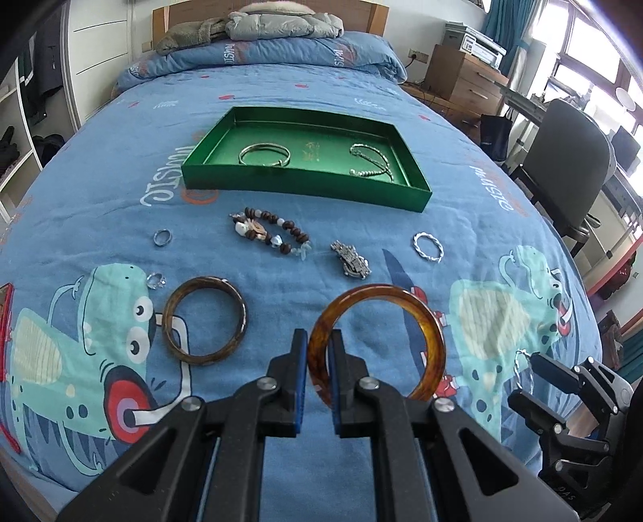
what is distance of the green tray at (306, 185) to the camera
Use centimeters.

26.3 cm.

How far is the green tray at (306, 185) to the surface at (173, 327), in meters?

0.199 m.

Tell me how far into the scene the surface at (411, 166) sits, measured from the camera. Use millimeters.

315 mm.

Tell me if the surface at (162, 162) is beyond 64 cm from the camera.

No.

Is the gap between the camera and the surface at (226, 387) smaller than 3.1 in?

No.

